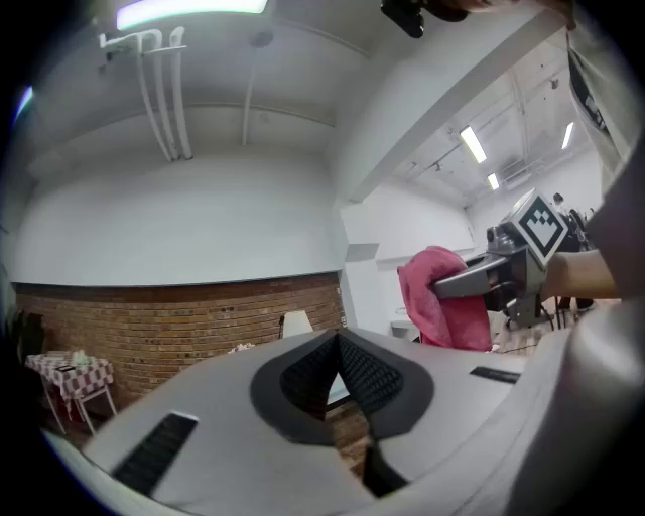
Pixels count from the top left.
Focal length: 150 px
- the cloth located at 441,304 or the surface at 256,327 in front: the cloth located at 441,304
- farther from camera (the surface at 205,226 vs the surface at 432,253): the surface at 205,226
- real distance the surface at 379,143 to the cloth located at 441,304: 133.6 cm
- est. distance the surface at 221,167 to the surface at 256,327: 162.2 cm
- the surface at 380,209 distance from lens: 207.0 cm
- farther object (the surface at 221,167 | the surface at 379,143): the surface at 221,167
